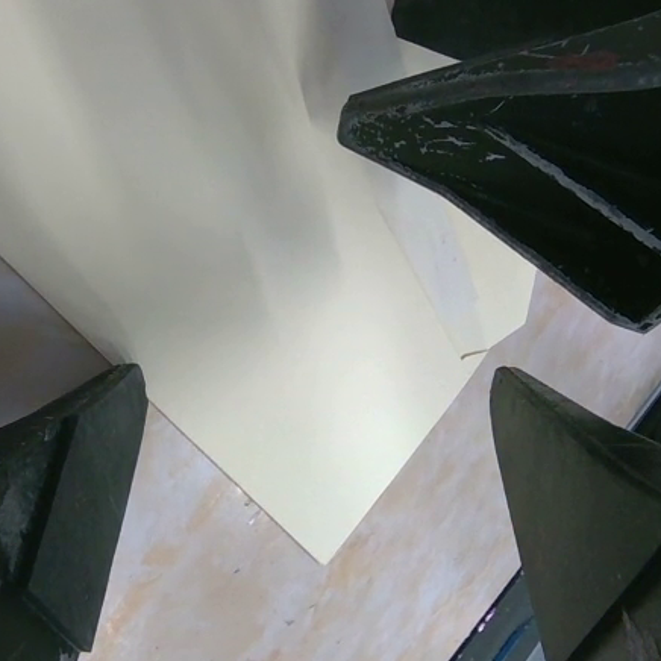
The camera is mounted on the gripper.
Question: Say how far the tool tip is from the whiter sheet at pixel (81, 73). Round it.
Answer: About 8 cm.

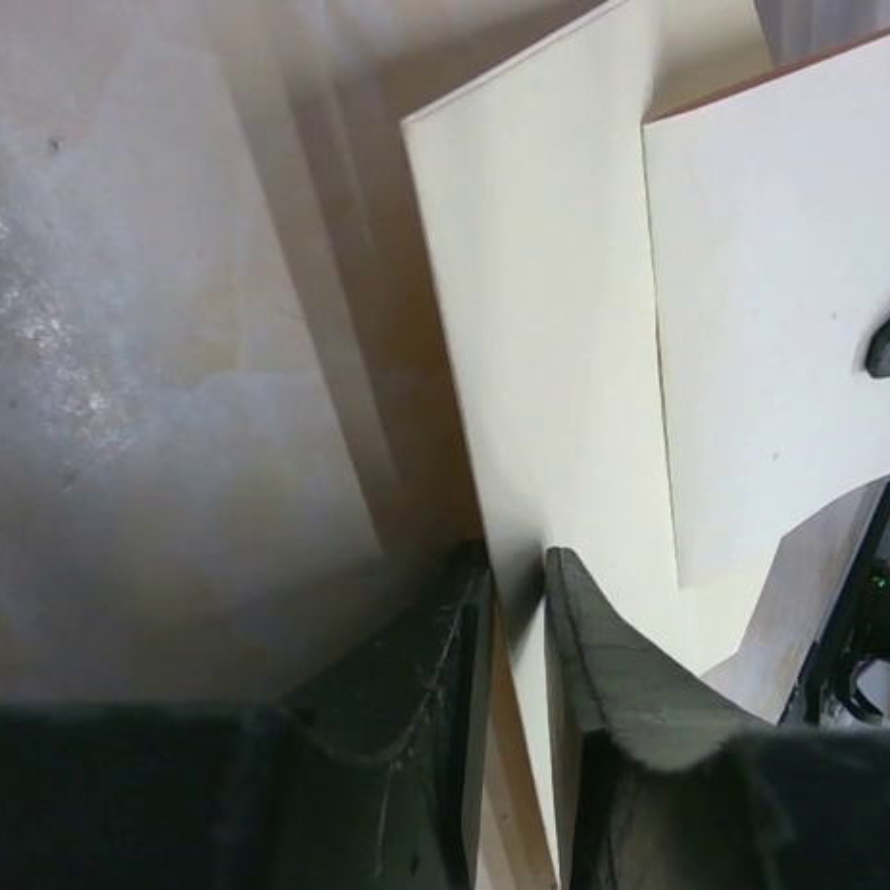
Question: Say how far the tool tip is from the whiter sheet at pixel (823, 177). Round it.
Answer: About 12 cm.

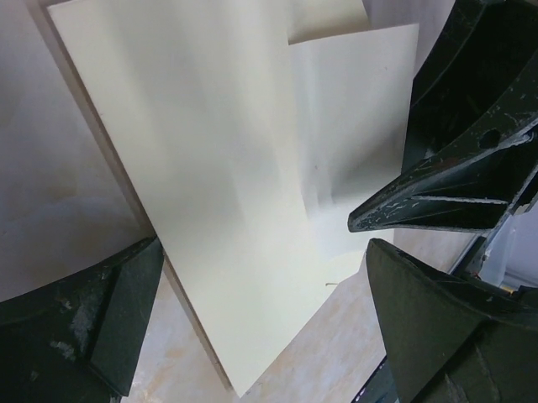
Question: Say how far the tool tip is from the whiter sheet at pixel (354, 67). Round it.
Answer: About 10 cm.

